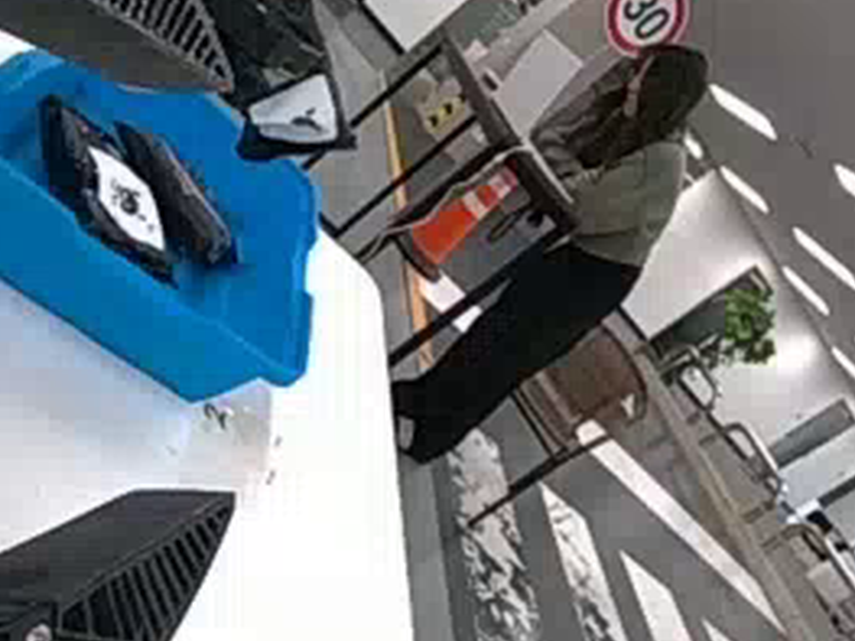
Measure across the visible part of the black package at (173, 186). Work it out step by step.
True size ≈ 11.3 cm
Opposite edges: (146, 135), (214, 261)
Size in the image = √((214 − 146)² + (261 − 135)²) = 143 px
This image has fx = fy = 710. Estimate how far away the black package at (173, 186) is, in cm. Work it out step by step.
Depth = focal length × true size ÷ size in the image = 710 × 11.3 ÷ 143 = 56.1 cm
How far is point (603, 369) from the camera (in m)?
2.68
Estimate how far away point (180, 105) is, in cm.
60.8
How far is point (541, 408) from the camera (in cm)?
256.9
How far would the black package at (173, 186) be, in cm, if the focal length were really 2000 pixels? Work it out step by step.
Depth = focal length × true size ÷ size in the image = 2000 × 11.3 ÷ 143 = 158.0 cm
